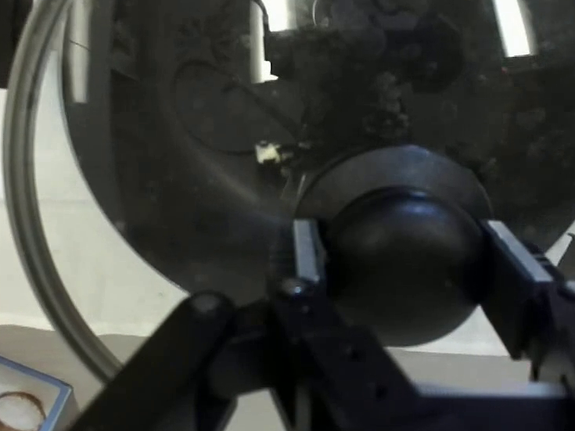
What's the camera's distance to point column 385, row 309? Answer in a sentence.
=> That's 15.6 cm.
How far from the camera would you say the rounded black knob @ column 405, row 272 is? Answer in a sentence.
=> It's roughly 15.2 cm from the lens.
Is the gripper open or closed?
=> Open, around a rounded object
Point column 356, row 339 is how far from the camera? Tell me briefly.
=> Roughly 10.2 cm.
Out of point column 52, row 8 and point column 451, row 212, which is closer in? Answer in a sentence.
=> Point column 451, row 212 is in front.
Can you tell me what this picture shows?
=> A dark gripper reaches around a rounded black object in front of a large, glossy dark surface with reflections, with a pale surface around it and a curved grey tube or cable on the left.
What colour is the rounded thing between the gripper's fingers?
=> It is black.
